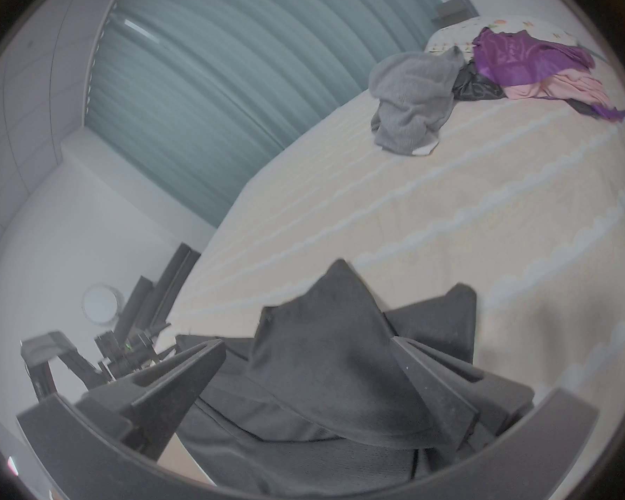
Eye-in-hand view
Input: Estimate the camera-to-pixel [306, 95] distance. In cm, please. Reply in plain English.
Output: It's roughly 104.9 centimetres from the lens.
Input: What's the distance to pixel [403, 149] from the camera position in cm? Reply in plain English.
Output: Approximately 22.9 centimetres.
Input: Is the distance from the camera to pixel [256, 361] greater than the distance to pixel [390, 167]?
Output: No.
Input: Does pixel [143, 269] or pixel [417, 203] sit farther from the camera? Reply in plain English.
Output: Pixel [143, 269] is the farther one.
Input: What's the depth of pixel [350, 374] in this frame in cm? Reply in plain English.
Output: It's roughly 11.8 centimetres from the lens.
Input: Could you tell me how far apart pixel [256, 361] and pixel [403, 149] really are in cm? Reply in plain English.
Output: The distance is about 34.1 centimetres.
